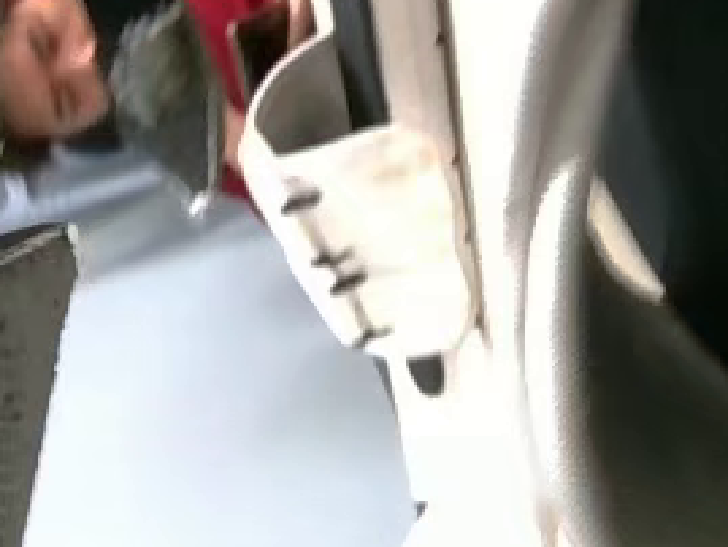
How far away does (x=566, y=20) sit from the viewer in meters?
0.075

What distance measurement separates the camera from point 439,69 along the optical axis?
38.9cm

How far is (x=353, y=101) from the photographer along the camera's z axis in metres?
0.414

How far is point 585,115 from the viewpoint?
79mm

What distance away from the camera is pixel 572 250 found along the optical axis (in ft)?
0.256

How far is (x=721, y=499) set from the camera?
0.302 feet

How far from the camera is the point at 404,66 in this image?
0.386m
